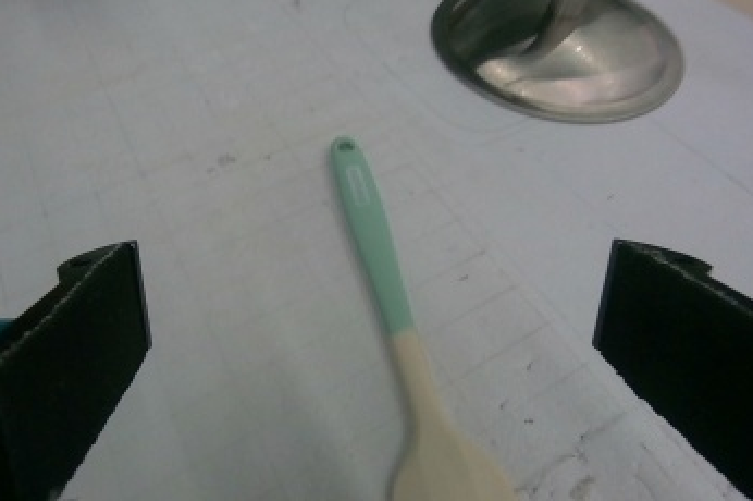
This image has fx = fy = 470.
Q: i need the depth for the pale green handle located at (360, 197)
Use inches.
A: about 8.7 inches
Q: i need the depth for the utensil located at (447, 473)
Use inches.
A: about 6.2 inches
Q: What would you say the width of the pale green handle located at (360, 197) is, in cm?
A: about 1.6 centimetres
